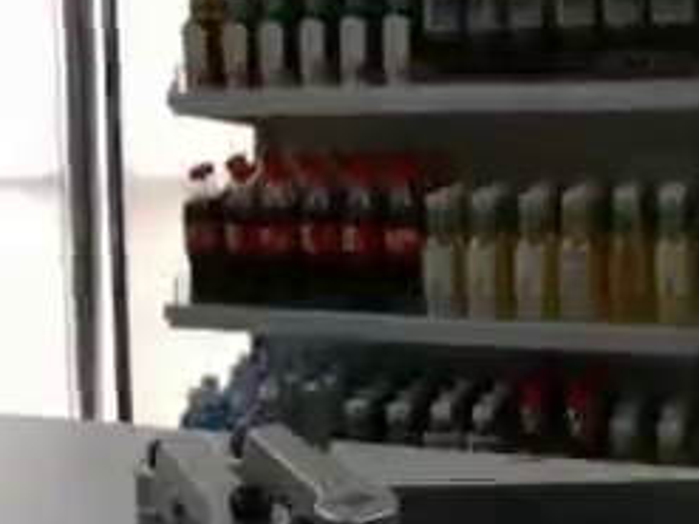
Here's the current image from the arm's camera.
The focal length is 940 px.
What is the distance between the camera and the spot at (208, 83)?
1.63 meters
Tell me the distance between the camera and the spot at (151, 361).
2.47 meters
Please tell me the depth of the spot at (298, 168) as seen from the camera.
1.67 meters
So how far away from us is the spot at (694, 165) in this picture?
1.60 meters
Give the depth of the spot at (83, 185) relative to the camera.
2.47 meters
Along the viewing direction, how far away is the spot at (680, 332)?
1.30 meters
